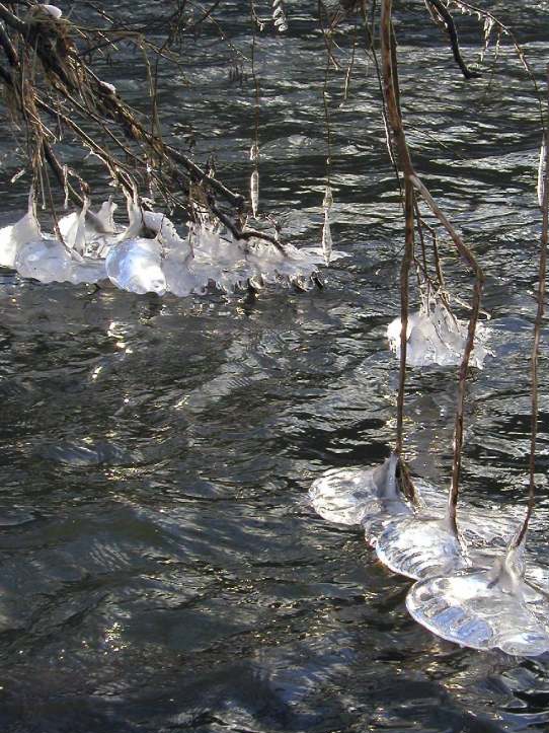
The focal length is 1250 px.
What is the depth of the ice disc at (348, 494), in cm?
390.2
